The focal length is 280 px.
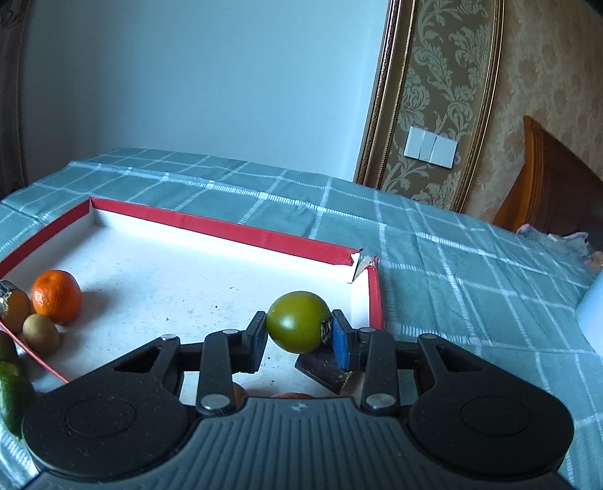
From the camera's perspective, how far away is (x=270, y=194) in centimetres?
42.8

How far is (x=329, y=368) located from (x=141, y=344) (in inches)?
5.12

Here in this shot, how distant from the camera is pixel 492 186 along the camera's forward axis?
0.852 metres

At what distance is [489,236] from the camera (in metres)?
0.446

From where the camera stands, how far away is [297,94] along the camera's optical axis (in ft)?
2.263

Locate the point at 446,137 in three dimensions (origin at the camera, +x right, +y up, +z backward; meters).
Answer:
(0.437, 0.337, -0.704)

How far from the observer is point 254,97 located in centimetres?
68.7

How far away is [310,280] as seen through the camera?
0.255 meters

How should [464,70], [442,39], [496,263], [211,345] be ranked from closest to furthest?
[211,345] → [496,263] → [442,39] → [464,70]

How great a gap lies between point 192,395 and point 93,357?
7.9 cm

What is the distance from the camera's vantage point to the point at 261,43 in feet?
1.984

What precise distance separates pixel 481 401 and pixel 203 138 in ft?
2.746

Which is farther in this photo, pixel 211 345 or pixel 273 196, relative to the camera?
pixel 273 196

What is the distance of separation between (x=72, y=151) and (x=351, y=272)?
98.5 cm

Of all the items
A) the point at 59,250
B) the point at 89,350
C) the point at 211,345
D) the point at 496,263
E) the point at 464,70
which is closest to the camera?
the point at 211,345

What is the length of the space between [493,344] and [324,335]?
0.669 ft

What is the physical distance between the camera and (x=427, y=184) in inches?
30.71

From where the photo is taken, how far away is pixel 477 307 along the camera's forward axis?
26.7 centimetres

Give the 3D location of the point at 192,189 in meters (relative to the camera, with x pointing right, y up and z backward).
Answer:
(-0.164, 0.096, -0.408)

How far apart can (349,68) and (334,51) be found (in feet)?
0.211

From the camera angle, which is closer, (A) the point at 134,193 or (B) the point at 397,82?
(A) the point at 134,193

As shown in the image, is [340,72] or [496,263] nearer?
[496,263]

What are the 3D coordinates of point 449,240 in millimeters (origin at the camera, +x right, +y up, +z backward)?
(237, 17, -400)
